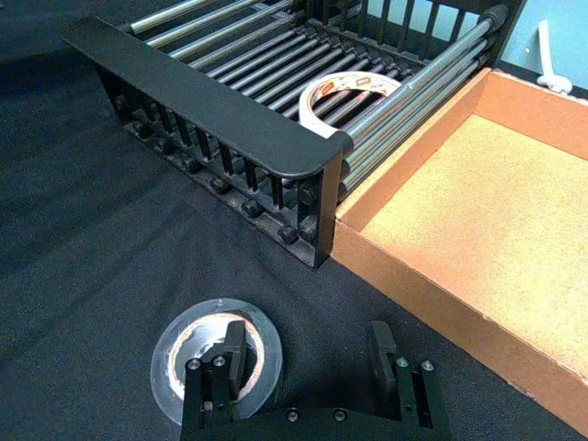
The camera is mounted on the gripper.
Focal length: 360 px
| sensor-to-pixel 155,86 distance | 180 mm |
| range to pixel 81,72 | 361 mm |
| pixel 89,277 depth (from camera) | 213 mm |
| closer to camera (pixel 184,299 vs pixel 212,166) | pixel 184,299 |
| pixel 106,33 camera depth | 220 mm |
